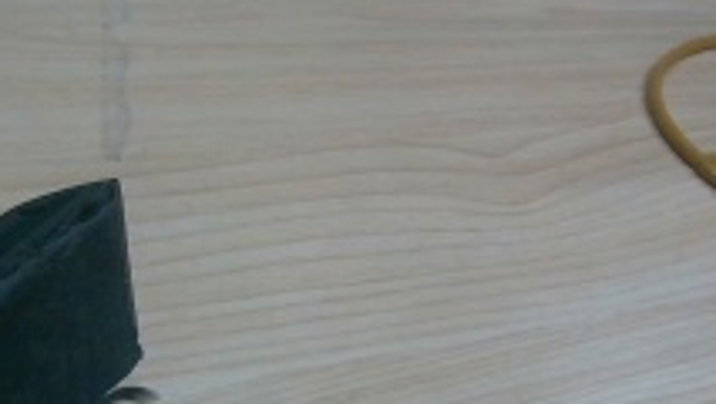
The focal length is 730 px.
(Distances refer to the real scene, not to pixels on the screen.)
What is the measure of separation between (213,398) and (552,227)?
0.11m

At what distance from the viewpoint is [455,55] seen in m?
0.30

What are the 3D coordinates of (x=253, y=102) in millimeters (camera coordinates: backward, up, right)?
(-262, 35, -37)

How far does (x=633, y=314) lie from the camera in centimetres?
18.9

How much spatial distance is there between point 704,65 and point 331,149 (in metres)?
0.17

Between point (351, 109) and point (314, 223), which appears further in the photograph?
point (351, 109)

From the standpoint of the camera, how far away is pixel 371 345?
7.03 inches

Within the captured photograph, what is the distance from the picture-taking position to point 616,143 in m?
0.25

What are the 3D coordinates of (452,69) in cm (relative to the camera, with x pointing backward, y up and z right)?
(-28.9, 5.3, 3.8)

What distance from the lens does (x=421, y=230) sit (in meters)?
0.21

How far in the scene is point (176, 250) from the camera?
0.20 metres

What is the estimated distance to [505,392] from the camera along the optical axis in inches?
6.63

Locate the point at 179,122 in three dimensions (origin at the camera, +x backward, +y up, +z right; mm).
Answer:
(-250, 27, -60)

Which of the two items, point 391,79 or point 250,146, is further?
point 391,79

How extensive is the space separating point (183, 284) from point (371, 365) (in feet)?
0.18

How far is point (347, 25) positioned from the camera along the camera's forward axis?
0.32 m

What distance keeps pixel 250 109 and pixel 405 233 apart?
82mm

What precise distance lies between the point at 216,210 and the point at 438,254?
6.5 centimetres

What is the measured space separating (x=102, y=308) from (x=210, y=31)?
236 millimetres

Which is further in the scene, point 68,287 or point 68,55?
point 68,55

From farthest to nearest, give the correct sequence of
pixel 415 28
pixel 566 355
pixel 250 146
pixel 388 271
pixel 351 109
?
pixel 415 28 > pixel 351 109 > pixel 250 146 > pixel 388 271 > pixel 566 355

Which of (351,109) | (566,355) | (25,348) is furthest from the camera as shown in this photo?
(351,109)

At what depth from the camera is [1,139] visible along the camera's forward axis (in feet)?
0.78
